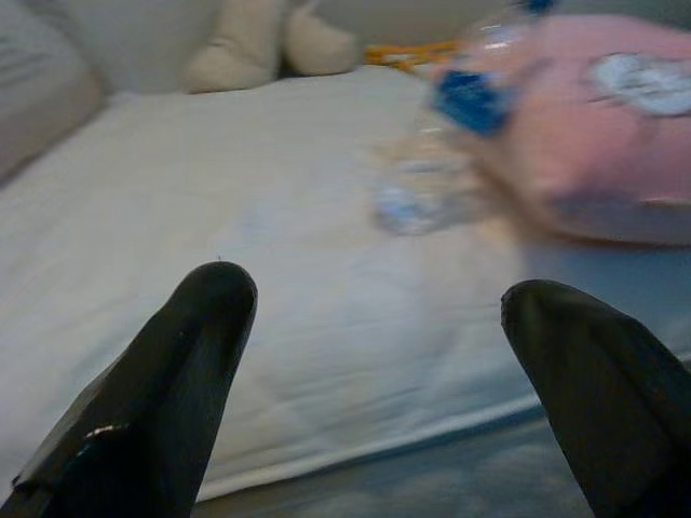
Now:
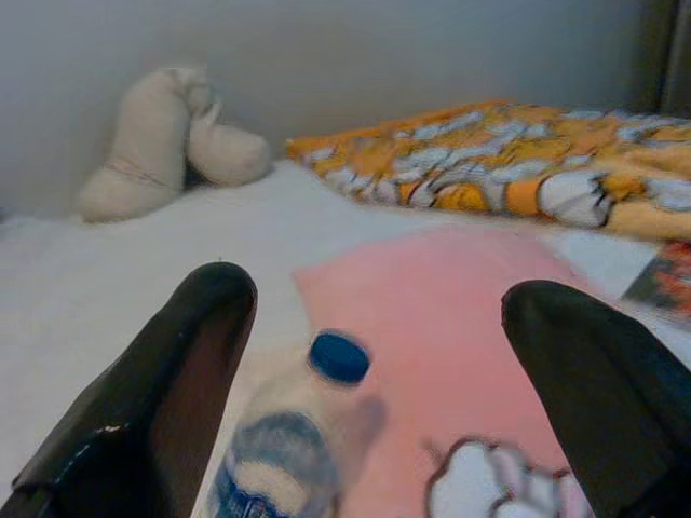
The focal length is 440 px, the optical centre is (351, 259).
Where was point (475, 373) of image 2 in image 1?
[608, 32]
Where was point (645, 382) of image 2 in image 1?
on the gripper
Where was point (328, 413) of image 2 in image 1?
[504, 58]
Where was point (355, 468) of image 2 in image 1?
[529, 72]
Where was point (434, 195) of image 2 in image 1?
hidden
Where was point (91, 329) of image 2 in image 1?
[231, 133]
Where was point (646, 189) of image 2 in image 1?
out of view
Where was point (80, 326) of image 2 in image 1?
[221, 132]
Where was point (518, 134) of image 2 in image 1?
hidden
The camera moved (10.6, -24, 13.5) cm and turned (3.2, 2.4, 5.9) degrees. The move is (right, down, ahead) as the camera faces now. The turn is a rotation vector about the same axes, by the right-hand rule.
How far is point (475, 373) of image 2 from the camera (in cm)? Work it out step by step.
Match in image 1: (608, 32)
Lens distortion: small
With the camera's turn undone = (608, 32) rotated by (-3.2, -2.4, -5.9) degrees = (555, 44)
Shift in y = 44 − 373 = -329 px
Pixels from centre = 44 − 259 = -215 px
Depth = (focal length × move down − pixels from centre × move ahead) ÷ shift = (440 × (-24) − (-215) × 13.5) ÷ (-329) = (-10560 − (-2902.5)) ÷ (-329) = -7657.5 ÷ (-329) = 23.3 cm
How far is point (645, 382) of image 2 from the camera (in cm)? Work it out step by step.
Match in image 1: it moves with the camera, so can't triangulate
Estimated depth ≈ 6.4 cm
